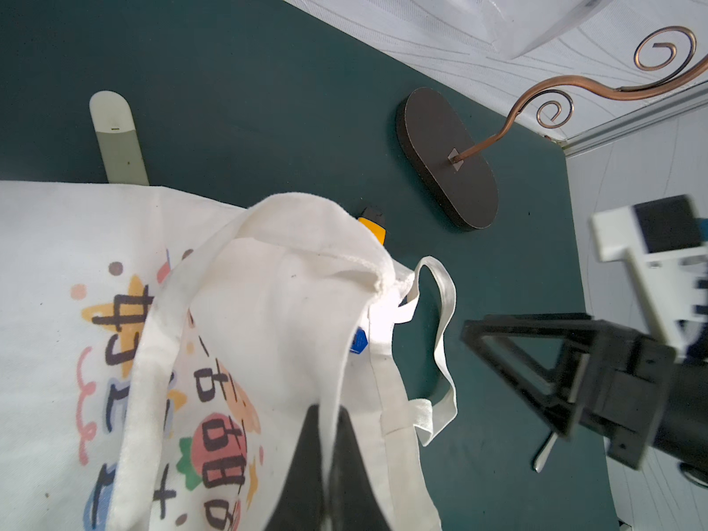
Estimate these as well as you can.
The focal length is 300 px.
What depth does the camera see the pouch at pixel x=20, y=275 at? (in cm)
18.0 cm
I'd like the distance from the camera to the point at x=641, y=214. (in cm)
19.3 cm
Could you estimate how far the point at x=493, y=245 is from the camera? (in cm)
49.3 cm
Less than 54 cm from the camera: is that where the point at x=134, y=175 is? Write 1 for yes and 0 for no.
1
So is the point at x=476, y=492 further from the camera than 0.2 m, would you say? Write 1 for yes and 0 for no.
1
